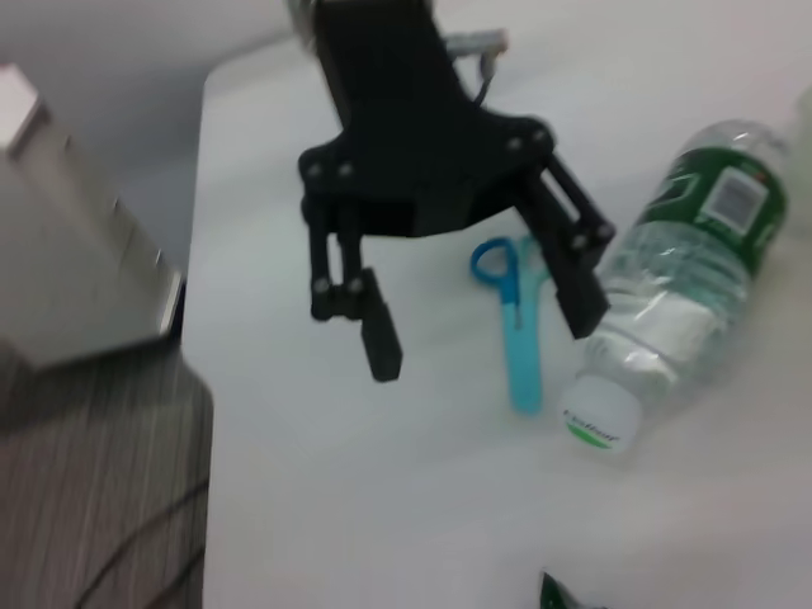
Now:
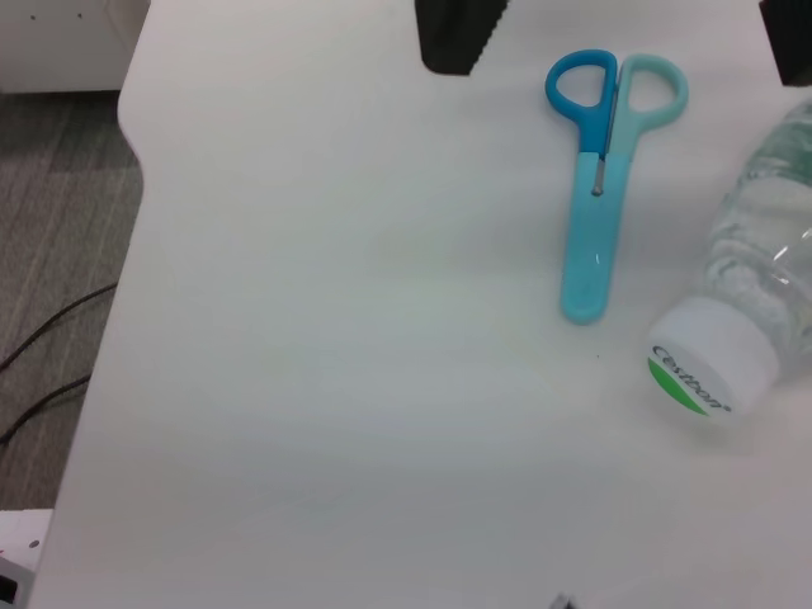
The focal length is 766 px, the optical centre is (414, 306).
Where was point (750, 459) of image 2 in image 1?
[651, 471]
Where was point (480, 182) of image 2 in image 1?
[443, 340]
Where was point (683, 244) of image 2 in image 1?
[581, 347]
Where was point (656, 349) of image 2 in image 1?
[566, 413]
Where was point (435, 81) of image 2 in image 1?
[399, 281]
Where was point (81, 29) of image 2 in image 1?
[98, 296]
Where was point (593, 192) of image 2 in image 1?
[516, 327]
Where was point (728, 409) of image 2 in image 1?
[618, 438]
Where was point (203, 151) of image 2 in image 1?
[253, 368]
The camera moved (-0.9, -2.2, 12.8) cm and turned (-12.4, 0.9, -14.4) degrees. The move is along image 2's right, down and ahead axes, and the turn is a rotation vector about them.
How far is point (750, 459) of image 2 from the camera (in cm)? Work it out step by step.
Match in image 1: (651, 471)
Lens distortion: small
With the camera's turn undone = (651, 471) rotated by (12.4, -0.9, 14.4) degrees = (605, 354)
Parallax in x = 605 − 750 = -145 px
Pixels from centre = 605 − 414 = 191 px
Depth = (focal length × move right − pixels from centre × move ahead) / parallax = (766 × (-0.9) − 191 × 12.8) / (-145) = (-689.4 − 2444.8) / (-145) = -3134.2 / (-145) = 21.6 cm
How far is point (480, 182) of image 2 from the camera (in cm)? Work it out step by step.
Match in image 1: (443, 340)
Lens distortion: small
With the camera's turn undone = (443, 340) rotated by (12.4, -0.9, 14.4) degrees = (443, 179)
Parallax in x = 443 − 480 = -37 px
Pixels from centre = 443 − 414 = 29 px
Depth = (focal length × move right − pixels from centre × move ahead) / parallax = (766 × (-0.9) − 29 × 12.8) / (-37) = (-689.4 − 371.2) / (-37) = -1060.6 / (-37) = 28.7 cm
